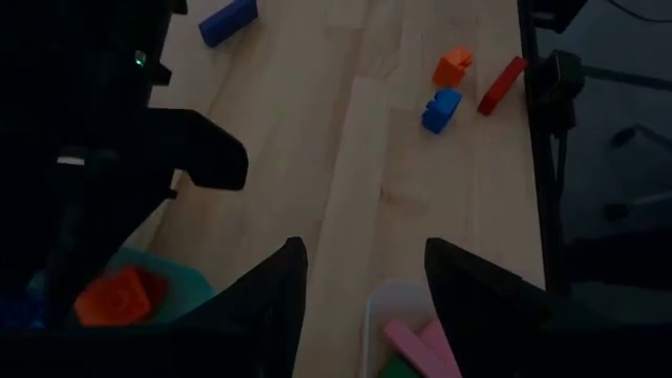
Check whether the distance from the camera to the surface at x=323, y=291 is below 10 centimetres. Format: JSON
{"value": false}

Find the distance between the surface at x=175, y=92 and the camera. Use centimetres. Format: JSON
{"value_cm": 35.1}

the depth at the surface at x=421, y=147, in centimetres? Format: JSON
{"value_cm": 34.2}

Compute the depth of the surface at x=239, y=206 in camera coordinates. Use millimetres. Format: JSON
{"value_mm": 301}

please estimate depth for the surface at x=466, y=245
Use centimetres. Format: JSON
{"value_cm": 30.0}

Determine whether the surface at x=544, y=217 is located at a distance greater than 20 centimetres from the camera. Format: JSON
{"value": true}

